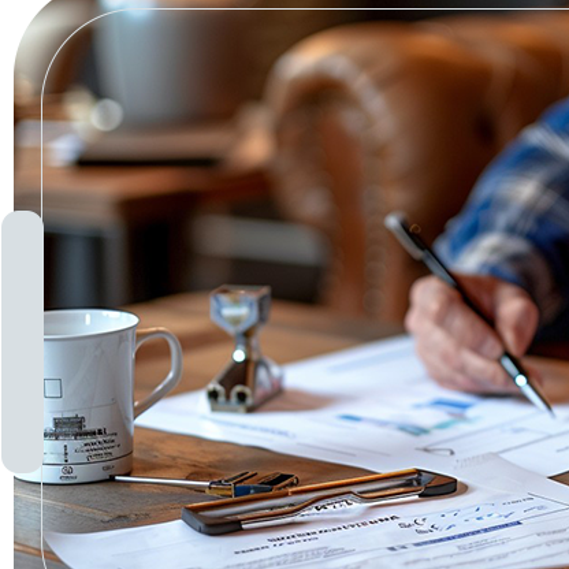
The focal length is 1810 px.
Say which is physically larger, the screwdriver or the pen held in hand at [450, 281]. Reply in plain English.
The pen held in hand, by longest dimension.
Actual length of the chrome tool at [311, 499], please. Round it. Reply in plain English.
13 centimeters or so.
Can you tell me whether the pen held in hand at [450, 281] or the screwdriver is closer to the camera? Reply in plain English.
Should be the screwdriver.
